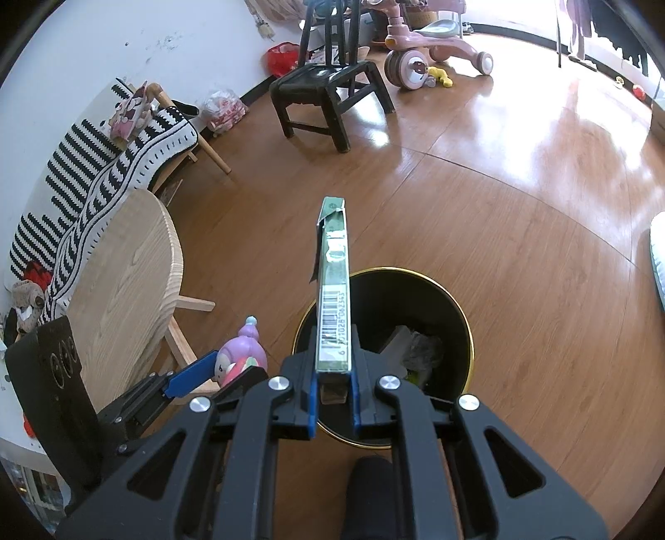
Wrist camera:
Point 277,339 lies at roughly 0.656 m from the camera.
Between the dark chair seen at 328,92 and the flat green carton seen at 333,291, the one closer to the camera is the flat green carton.
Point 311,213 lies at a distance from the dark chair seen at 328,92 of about 0.436 m.
